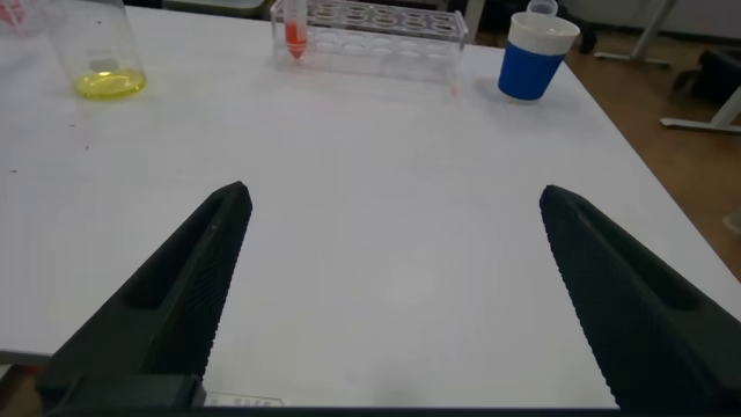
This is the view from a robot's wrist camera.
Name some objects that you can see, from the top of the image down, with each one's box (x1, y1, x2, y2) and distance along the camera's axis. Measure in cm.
- glass beaker: [43, 0, 147, 100]; 37.0 cm
- test tube: [284, 0, 308, 60]; 46.2 cm
- clear plastic tube rack: [271, 0, 468, 83]; 50.9 cm
- blue and white cup: [498, 12, 580, 101]; 42.6 cm

